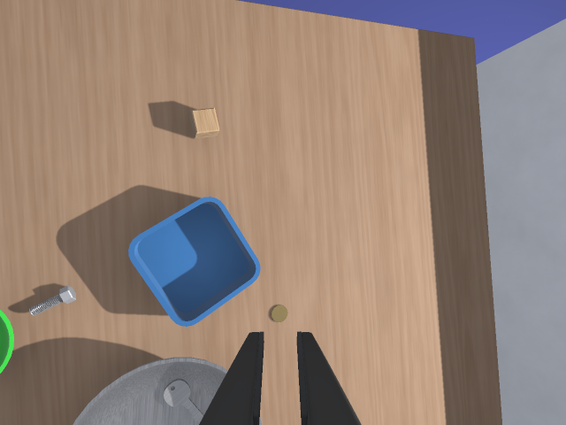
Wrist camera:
(1) Compute the depth of the key at pixel (181, 397) in camera coordinates. [meters] Round it.
Solution: 0.31
(2) How far from the camera would you say the block at pixel (204, 123) is, in meters? Round it.
Solution: 0.31
(3) Please determine whether the coin at pixel (279, 313) is closer to the camera than the bolt at pixel (63, 297). (Y/N)
Solution: N
(4) I want to know how far the tray at pixel (195, 260) is from the camera. [meters] Round it.
Solution: 0.32
